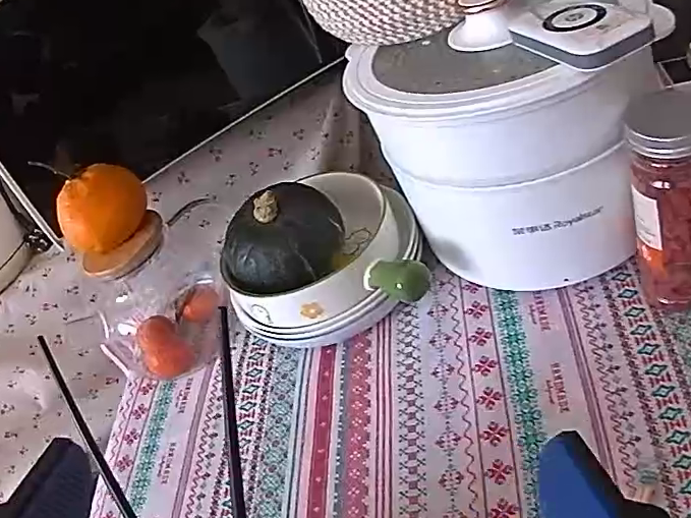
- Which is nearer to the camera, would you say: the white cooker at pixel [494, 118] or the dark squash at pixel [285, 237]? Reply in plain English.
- Of the dark squash at pixel [285, 237] and the white cooker at pixel [494, 118], the one nearer the lens is the white cooker.
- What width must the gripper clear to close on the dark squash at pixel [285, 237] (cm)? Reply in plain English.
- The breadth of the dark squash at pixel [285, 237] is about 9.5cm.
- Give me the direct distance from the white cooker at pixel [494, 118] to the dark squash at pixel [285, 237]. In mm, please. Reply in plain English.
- Taking depth into account, the white cooker at pixel [494, 118] and the dark squash at pixel [285, 237] are 196mm apart.
